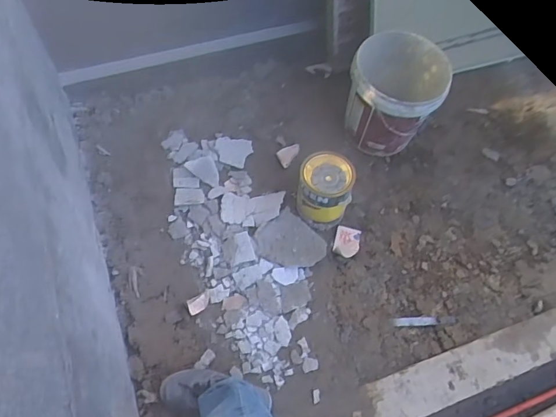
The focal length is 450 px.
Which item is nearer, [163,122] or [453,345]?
[453,345]

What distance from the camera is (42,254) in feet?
2.541

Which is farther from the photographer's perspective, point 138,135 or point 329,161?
point 138,135

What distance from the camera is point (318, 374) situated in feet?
4.063

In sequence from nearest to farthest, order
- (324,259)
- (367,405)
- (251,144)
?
1. (367,405)
2. (324,259)
3. (251,144)

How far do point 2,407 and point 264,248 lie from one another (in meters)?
0.897

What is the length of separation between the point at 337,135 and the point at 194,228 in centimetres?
58.2

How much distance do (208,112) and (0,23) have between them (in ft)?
2.329

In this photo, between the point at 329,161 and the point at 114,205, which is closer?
the point at 329,161

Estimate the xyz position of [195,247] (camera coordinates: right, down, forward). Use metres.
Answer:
(-0.245, 0.117, 1.352)

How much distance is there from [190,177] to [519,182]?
1.039 m

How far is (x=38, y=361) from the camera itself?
2.033ft

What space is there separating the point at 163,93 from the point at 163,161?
26.7cm

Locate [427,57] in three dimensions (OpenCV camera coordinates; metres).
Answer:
(0.443, -0.447, 1.349)

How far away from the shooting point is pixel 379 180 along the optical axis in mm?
1474

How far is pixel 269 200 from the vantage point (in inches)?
56.38

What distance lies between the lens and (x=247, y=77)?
1619 millimetres

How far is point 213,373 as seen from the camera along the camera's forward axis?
1.171 meters

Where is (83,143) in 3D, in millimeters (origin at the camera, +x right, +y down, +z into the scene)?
(-623, -208, 1453)

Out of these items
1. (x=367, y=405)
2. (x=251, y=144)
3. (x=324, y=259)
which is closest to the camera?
(x=367, y=405)

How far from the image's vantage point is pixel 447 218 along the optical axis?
1.409 meters

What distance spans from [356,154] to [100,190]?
0.820 metres

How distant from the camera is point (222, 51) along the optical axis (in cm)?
158.9
